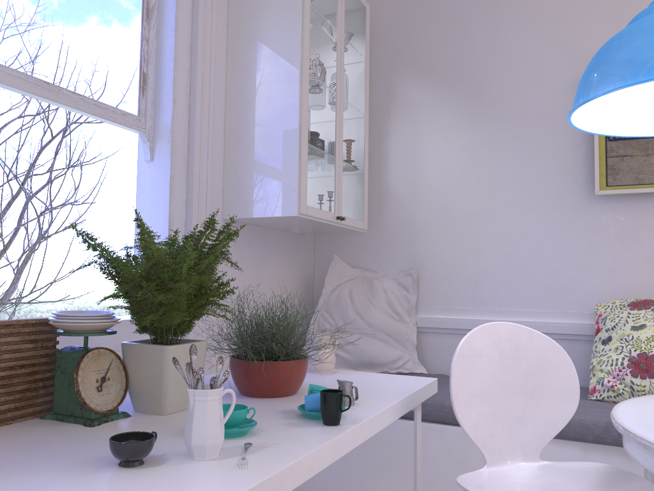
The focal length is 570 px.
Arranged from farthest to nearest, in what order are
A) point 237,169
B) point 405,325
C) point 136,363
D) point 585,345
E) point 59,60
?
1. point 405,325
2. point 585,345
3. point 237,169
4. point 59,60
5. point 136,363

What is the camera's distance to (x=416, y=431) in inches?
75.5

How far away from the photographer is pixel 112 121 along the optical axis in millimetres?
2165

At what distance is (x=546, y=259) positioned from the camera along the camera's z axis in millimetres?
2864

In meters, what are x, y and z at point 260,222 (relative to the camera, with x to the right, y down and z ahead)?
(-0.32, -0.11, 2.69)

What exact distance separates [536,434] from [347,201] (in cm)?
155

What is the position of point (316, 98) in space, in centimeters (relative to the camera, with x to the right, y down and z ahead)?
(-5, -67, 258)

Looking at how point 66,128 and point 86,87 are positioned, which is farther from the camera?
point 66,128

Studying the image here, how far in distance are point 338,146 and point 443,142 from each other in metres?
0.68

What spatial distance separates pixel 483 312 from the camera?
297 cm

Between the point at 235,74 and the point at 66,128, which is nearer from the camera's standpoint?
the point at 235,74

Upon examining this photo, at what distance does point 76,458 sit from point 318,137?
183 centimetres

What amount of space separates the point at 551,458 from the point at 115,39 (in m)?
2.30

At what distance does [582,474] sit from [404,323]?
5.13 ft

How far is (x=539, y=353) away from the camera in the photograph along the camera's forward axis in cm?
170

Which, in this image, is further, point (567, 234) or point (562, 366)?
point (567, 234)

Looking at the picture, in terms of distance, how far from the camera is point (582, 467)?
1611mm

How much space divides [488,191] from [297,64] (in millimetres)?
1231

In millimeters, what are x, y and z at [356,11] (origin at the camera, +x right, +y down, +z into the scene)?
(156, -1255, 3036)

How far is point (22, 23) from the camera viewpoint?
1842mm

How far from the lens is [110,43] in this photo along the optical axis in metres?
2.18

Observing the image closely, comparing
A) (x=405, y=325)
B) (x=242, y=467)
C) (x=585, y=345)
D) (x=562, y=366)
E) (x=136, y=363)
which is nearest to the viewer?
(x=242, y=467)

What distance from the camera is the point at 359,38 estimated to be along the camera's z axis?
308 centimetres
